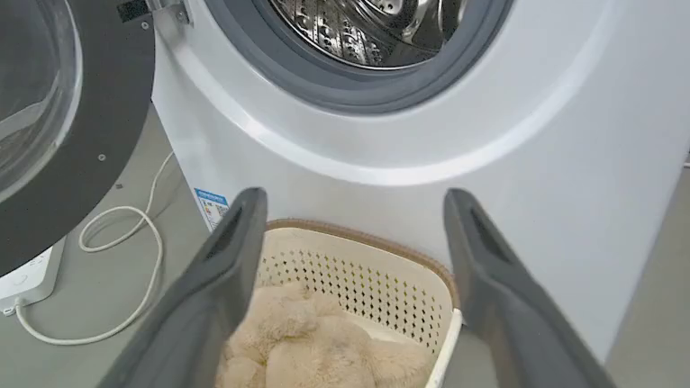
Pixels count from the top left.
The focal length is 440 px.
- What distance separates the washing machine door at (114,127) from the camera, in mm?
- 502 millimeters
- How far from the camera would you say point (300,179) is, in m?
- 0.556 meters
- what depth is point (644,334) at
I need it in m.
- 0.567 meters
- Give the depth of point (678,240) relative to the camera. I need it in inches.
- 26.5 inches
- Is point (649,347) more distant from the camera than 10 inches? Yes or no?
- Yes
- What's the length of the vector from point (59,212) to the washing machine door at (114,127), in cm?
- 11.4 centimeters
